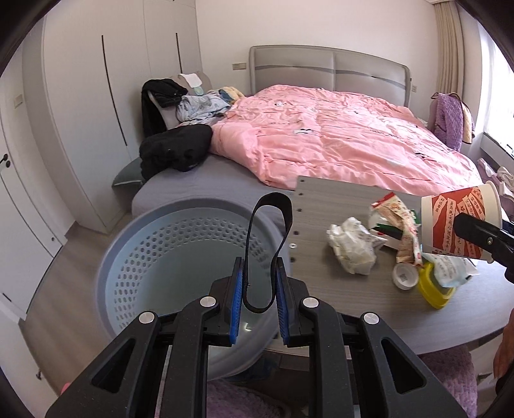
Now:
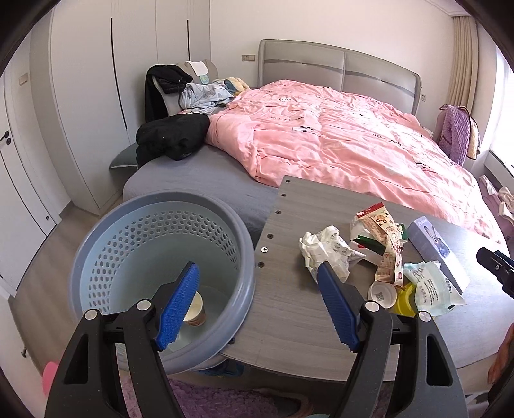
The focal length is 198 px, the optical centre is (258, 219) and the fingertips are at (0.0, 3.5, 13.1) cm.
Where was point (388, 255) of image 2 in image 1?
[406, 237]
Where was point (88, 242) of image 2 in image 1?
[110, 255]
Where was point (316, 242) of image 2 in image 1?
[342, 232]
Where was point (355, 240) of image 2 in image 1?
[374, 228]
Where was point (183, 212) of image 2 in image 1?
[206, 218]
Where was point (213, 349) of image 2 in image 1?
[258, 346]
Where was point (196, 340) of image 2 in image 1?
[242, 339]
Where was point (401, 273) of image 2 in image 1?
[419, 253]
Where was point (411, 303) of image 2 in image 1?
[431, 279]
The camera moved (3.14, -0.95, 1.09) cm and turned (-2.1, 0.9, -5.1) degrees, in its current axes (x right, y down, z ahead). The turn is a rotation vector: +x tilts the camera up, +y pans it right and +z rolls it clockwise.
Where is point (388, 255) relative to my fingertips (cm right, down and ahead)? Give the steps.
Same point in image 1: (406, 237)
Lens distortion: too large to triangulate
Depth ≈ 18.9 cm
Right of the camera ≈ 15.0 cm
Down from the camera ≈ 4.1 cm
From the fingertips = (right, down, depth) - fingertips = (15.0, 4.1, 18.9) - (0.0, 3.5, 13.1) = (15.0, 0.6, 5.8) cm
Between the fingers? no
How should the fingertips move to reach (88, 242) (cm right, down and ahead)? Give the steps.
Same point in image 1: (110, 255)
Lens distortion: too large to triangulate
Depth ≈ 21.6 cm
Right of the camera ≈ -25.6 cm
Down from the camera ≈ 3.5 cm
From the fingertips = (right, down, depth) - fingertips = (-25.6, 3.5, 21.6) - (0.0, 3.5, 13.1) = (-25.6, 0.0, 8.5) cm
Between the fingers? no
